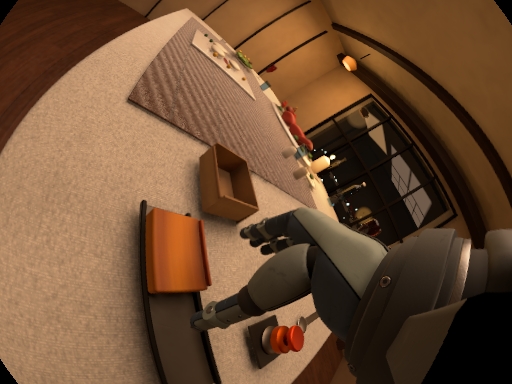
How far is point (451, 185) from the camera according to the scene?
1745mm

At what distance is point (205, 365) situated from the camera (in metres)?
0.145

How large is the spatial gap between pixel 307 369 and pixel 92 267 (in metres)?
2.295

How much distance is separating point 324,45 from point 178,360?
5315 mm

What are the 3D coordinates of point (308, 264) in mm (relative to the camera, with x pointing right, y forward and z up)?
(22, 73, -31)

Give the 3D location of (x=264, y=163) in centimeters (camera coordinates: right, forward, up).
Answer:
(3.1, 66.5, 10.4)

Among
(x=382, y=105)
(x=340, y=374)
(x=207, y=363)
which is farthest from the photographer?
(x=382, y=105)

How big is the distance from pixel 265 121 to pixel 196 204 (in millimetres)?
873

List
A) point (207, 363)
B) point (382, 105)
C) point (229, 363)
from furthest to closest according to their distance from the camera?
1. point (382, 105)
2. point (229, 363)
3. point (207, 363)

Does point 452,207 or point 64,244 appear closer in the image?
point 64,244

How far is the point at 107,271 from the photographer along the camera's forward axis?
0.458 feet

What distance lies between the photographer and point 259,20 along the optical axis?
8.815ft

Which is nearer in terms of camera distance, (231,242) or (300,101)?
(231,242)

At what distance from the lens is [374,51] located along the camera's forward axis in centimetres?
237.0

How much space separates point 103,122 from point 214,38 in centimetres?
183.1

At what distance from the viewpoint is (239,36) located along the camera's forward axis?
2.959 metres

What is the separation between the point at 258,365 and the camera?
0.201 metres

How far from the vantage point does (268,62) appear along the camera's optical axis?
365.8 cm

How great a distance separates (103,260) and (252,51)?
457.2 centimetres

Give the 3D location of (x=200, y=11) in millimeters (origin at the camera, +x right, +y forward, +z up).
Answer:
(-1094, 2260, 3557)

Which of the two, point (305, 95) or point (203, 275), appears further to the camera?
point (305, 95)

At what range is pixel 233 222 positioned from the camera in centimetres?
37.1

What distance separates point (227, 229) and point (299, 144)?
132.1cm
